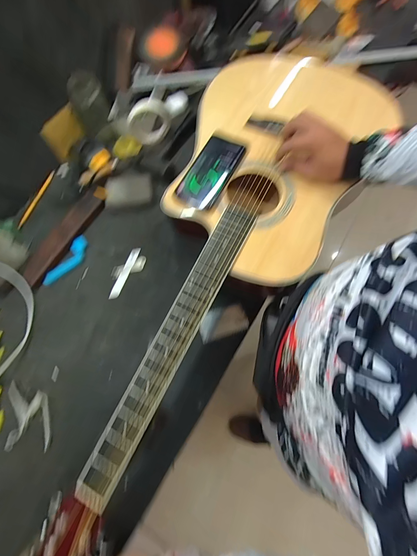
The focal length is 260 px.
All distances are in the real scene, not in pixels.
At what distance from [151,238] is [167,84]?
42.8 cm

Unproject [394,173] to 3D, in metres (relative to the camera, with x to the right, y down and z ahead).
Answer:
(0.268, -0.151, 0.381)

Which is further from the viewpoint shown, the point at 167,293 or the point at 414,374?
the point at 167,293

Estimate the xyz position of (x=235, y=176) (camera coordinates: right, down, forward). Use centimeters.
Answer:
(4.9, -18.6, 48.2)

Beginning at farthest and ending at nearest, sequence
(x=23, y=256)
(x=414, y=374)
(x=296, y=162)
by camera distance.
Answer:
1. (x=23, y=256)
2. (x=296, y=162)
3. (x=414, y=374)

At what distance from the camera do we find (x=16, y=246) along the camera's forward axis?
565 mm

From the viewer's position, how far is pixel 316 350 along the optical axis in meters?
0.270

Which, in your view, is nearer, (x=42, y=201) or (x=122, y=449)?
(x=122, y=449)

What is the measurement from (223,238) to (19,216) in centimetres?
47.4

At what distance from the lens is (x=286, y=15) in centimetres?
82.4

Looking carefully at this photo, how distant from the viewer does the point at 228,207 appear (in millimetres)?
457

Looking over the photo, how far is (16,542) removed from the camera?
432 millimetres

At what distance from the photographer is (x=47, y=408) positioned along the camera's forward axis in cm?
46.9

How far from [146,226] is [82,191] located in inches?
7.50

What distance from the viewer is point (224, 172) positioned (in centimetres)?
47.5

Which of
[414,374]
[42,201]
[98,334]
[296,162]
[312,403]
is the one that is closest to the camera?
[414,374]

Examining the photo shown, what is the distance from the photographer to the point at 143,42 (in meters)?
0.663

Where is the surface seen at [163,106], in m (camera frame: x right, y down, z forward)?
(-0.104, -0.394, 0.608)

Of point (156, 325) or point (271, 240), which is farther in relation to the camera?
point (156, 325)

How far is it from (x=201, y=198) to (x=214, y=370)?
32.2 cm

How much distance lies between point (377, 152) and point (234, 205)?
0.730 ft

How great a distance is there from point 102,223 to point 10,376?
13.58 inches

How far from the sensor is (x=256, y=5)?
0.764 meters
